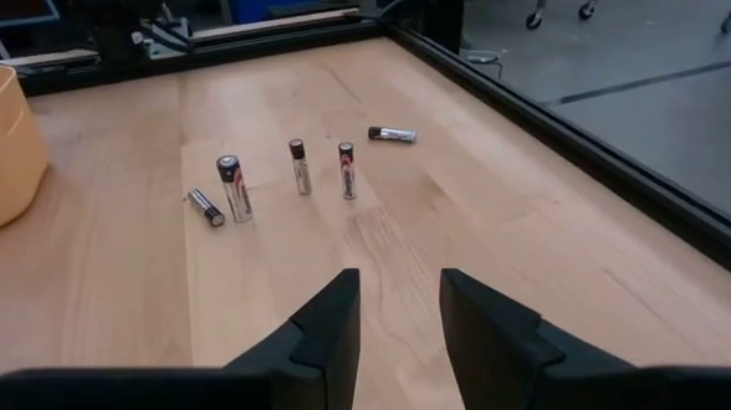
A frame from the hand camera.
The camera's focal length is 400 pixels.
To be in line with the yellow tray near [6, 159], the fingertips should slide 10.5 in left.
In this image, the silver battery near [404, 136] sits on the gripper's right.
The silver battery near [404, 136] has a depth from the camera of 14.1 in.
